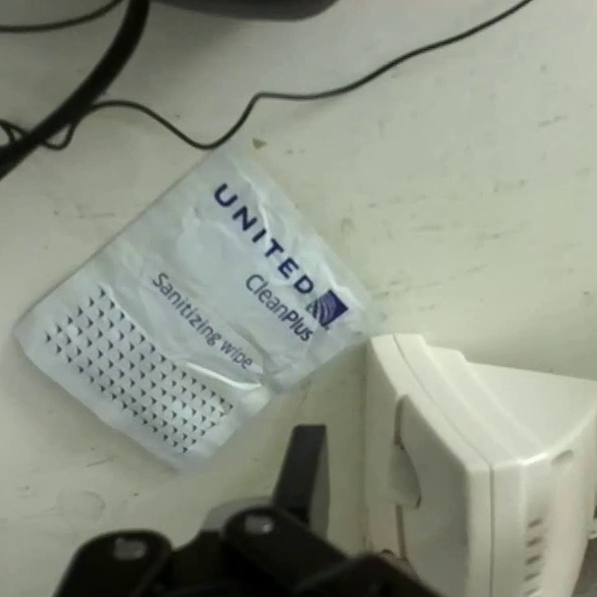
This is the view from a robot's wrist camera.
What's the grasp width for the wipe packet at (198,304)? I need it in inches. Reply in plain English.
From the image, the width of the wipe packet at (198,304) is estimated at 3.0 inches.
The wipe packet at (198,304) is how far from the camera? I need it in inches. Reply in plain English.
The wipe packet at (198,304) appears at a camera distance of 7.4 inches.
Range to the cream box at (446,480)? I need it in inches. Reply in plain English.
In this image, the depth of the cream box at (446,480) is roughly 7.2 inches.
